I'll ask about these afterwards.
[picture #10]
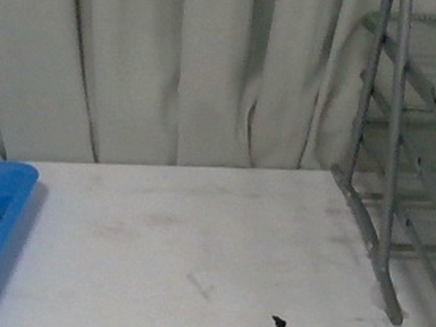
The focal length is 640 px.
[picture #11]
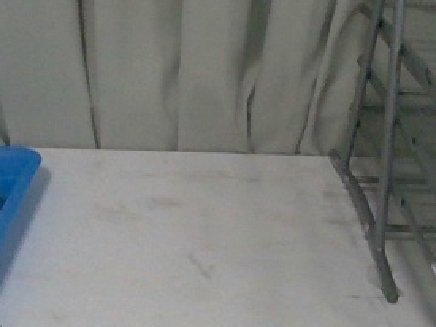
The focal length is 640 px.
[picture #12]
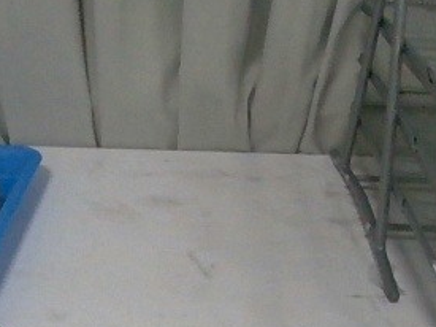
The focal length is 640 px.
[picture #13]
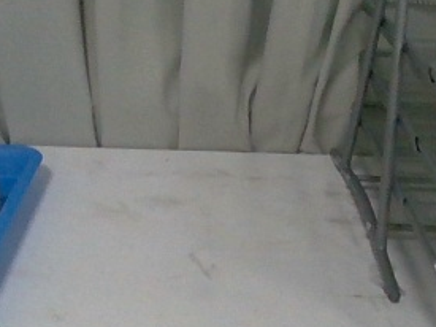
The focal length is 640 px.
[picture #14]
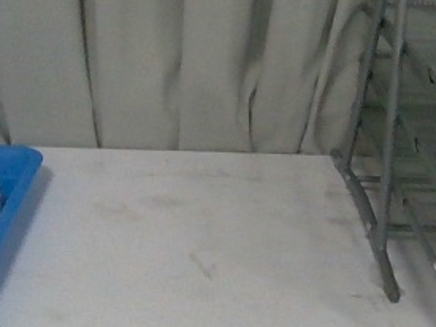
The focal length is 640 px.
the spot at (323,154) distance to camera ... 0.754 m.
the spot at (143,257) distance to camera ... 0.559 m.
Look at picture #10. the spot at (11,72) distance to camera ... 0.653 m.
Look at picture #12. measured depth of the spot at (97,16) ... 0.643 m.
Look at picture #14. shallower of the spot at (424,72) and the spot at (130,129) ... The spot at (424,72).
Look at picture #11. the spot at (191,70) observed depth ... 0.676 m.
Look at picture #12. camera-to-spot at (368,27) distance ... 0.664 m.
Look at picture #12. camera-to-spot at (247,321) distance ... 0.490 m.
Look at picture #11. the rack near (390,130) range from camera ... 0.521 m.
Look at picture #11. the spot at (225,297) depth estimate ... 0.516 m.
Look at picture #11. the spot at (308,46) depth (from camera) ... 0.668 m.
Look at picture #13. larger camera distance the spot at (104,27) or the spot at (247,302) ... The spot at (104,27).
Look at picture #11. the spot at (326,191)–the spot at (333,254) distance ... 0.122 m.
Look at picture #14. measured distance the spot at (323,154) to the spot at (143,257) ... 0.288 m.
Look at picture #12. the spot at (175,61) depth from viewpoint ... 0.680 m.
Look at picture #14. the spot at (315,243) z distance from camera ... 0.591 m.
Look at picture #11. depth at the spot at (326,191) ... 0.687 m.
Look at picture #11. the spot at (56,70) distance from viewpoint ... 0.676 m.
